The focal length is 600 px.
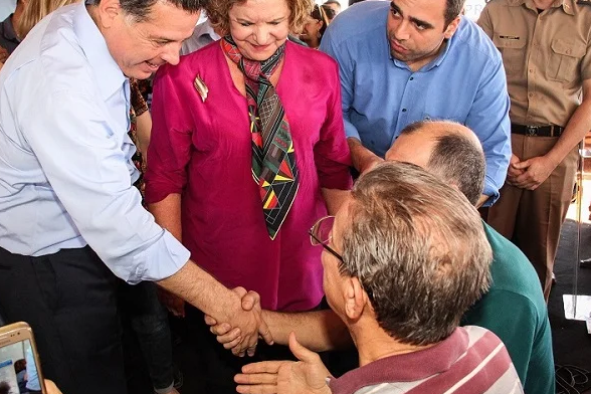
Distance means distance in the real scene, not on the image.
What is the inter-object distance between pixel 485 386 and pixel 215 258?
117 centimetres

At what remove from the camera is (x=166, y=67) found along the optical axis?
1.97m

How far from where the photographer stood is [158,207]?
2.09 metres

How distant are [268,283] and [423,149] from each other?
0.74m

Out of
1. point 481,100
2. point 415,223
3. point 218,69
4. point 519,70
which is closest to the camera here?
point 415,223

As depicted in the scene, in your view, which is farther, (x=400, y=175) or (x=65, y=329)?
(x=65, y=329)

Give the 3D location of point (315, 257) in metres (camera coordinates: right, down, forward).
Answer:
(0.07, 0.23, 2.25)

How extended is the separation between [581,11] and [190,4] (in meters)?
2.67

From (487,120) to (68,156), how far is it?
66.0 inches

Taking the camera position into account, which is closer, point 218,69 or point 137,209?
point 137,209

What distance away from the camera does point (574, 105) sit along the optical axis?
3.51 metres

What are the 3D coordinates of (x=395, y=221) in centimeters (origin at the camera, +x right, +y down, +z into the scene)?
(18, 4, 111)

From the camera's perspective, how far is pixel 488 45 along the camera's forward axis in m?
2.44

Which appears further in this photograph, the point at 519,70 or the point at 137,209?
the point at 519,70

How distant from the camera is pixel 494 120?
8.11 ft

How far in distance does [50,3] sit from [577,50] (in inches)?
109

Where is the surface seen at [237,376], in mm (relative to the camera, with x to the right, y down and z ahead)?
(-146, 451, 1523)

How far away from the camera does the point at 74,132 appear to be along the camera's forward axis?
149 cm

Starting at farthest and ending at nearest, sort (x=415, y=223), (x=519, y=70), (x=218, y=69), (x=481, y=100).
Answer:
(x=519, y=70) → (x=481, y=100) → (x=218, y=69) → (x=415, y=223)

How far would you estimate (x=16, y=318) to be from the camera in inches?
71.7

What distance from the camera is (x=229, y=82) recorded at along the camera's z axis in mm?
1960

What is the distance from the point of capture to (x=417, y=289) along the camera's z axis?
44.1 inches

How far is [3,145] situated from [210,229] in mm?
744
